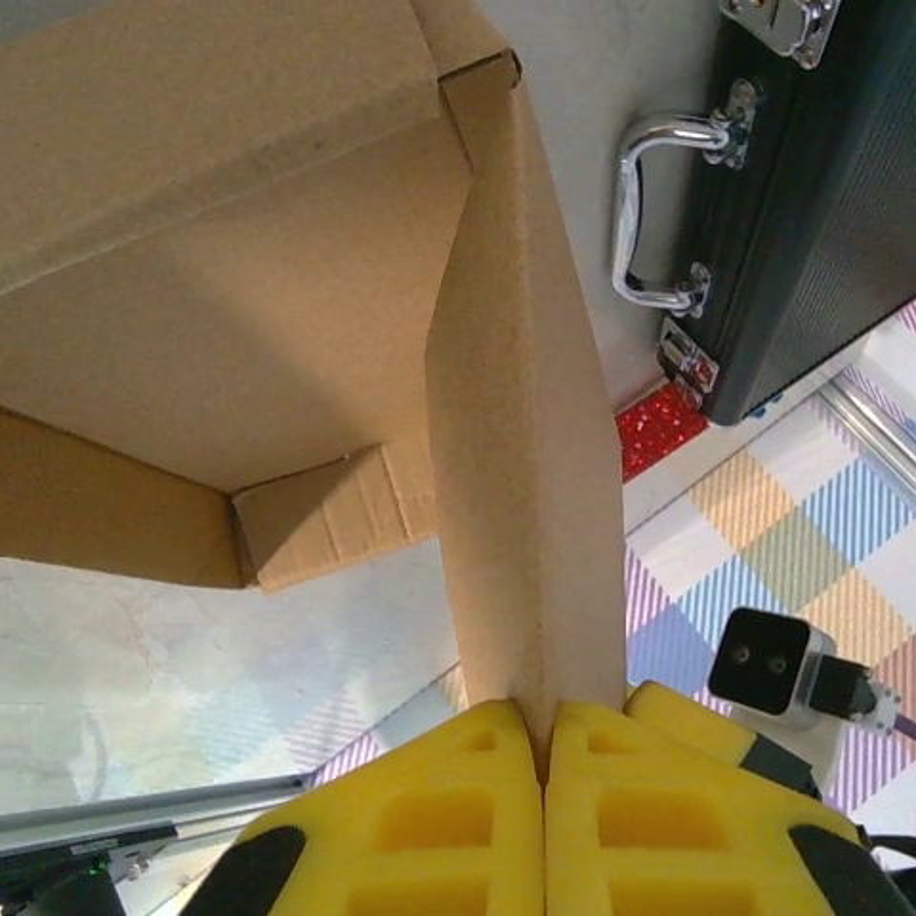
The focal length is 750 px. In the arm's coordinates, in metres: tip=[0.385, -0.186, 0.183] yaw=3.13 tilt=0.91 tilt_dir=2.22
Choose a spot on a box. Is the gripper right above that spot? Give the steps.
Box: at (264, 323)
Spot straight below the gripper: (495, 678)
Error right in the picture ≈ 0.010 m (measured parallel to the ground, though from here the point appears left of the landing spot)
Error up in the picture ≈ -0.048 m (measured parallel to the ground, though from here the point appears above the landing spot)
Picture right, in the arm's axes = (cos(yaw), sin(yaw)) = (cos(3.13), sin(3.13)) = (-1.000, 0.012)
Picture up, in the arm's axes = (-sin(yaw), cos(yaw)) = (-0.012, -1.000)
Move = error right × picture right + error up × picture up = 0.010 × (-1.000, 0.012) + (-0.048) × (-0.012, -1.000) = (-0.009, 0.048) m
Goal = tip + move = (0.385, -0.186) + (-0.009, 0.048) = (0.376, -0.138) m
Length of the move = √((-0.009)² + 0.048²) = 0.049 m
Lined up (within 0.02 m)? 0.049 ≥ 0.02, so no
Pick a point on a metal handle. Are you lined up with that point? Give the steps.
Metal handle: at (722, 134)
Spot straight below the gripper: (495, 678)
Error right in the picture ≈ 0.176 m
Error up in the picture ≈ -0.087 m (measured parallel to the ground, though from here the point appears above the landing spot)
Picture right, in the arm's axes = (cos(yaw), sin(yaw)) = (cos(3.13), sin(3.13)) = (-1.000, 0.012)
Picture up, in the arm's axes = (-sin(yaw), cos(yaw)) = (-0.012, -1.000)
Move = error right × picture right + error up × picture up = 0.176 × (-1.000, 0.012) + (-0.087) × (-0.012, -1.000) = (-0.175, 0.089) m
Goal = tip + move = (0.385, -0.186) + (-0.175, 0.089) = (0.210, -0.097) m
Length of the move = √((-0.175)² + 0.089²) = 0.196 m
Lined up (within 0.02 m)? 0.196 ≥ 0.02, so no
